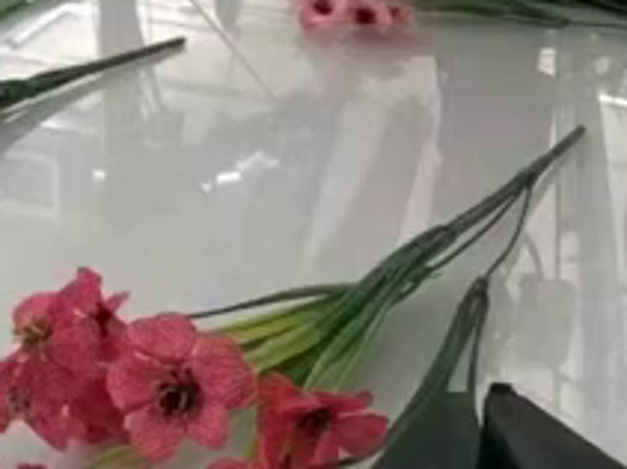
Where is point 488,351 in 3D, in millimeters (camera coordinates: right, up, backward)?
(63, -42, -340)

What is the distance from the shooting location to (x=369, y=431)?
25.7cm

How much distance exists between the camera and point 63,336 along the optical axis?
25.8cm

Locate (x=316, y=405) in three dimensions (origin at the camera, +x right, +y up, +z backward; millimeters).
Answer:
(1, -45, -251)

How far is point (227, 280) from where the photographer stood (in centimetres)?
36.2

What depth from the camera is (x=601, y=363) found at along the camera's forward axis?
13.33 inches

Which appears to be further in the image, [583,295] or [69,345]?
[583,295]

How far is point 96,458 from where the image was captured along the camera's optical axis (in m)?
0.280

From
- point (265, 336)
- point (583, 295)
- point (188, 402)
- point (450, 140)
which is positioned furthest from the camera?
point (450, 140)

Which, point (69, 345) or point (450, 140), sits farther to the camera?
point (450, 140)

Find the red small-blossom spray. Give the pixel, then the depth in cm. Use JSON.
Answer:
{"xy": [150, 420], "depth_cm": 24.9}

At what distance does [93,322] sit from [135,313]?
3.12 inches

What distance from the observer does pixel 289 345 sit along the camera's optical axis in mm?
310

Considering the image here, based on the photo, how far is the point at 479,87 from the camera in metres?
0.541

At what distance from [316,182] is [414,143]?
2.71 inches

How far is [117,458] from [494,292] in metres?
0.163

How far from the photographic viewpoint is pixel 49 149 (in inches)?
17.09

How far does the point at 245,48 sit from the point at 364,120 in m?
0.101
